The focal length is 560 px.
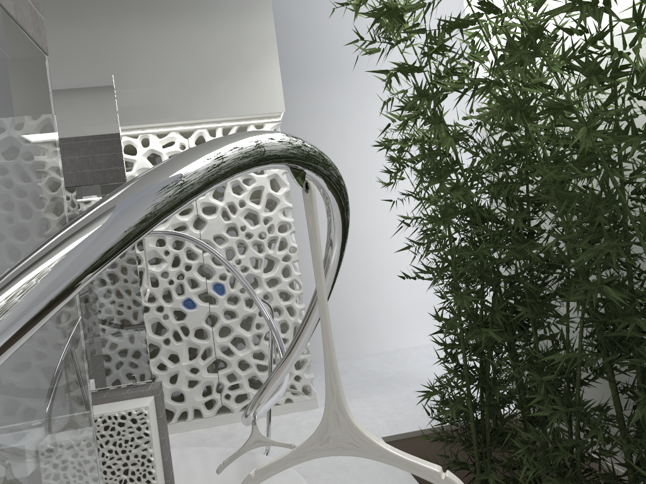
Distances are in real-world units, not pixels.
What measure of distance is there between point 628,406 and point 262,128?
13.8 ft

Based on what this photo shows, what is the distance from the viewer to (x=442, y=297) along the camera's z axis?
188 inches

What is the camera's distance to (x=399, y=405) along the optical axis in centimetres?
575

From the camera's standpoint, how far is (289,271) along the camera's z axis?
6.03 m

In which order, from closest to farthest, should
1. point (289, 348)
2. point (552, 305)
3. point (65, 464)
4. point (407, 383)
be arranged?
1. point (65, 464)
2. point (289, 348)
3. point (552, 305)
4. point (407, 383)

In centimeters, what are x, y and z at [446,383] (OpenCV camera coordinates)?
(75, 87, 342)

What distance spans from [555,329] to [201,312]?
341 centimetres

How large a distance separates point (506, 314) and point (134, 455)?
2.40m

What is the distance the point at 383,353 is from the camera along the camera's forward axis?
329 inches

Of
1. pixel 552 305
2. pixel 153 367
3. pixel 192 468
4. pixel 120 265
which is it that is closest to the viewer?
pixel 552 305

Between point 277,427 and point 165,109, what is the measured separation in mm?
3310

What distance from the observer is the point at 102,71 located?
534 cm

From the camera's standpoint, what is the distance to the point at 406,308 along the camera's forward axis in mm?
8548

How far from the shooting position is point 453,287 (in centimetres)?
329

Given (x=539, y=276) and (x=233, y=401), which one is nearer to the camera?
(x=539, y=276)

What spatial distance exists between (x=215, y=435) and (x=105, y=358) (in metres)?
2.35

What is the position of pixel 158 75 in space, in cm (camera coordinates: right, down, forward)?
(-160, -161, 542)

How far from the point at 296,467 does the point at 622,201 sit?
129 inches

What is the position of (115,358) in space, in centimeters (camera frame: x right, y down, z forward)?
(-131, 74, 355)

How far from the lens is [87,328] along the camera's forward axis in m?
3.52

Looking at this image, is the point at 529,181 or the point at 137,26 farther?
the point at 137,26

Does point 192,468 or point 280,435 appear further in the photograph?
point 280,435

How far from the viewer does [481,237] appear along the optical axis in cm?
362
